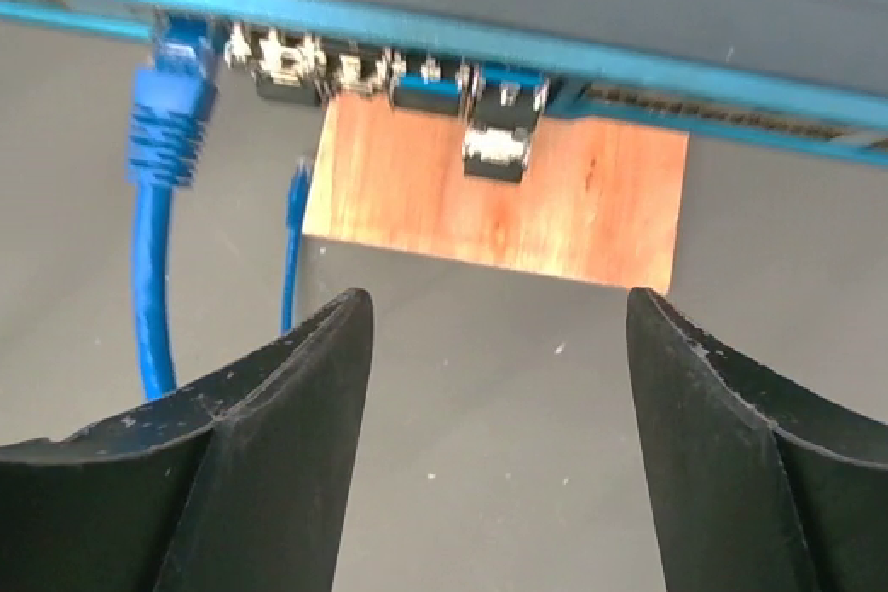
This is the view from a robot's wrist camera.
Splitting the image down the middle and listing items per half, on which half's list, right or left, does the port at (183, 36) appear?
Answer: Left
Which side edge of the image, right or left, would the port at (183, 36) reach first if pushed sideways along the shortest route out?
Answer: Left
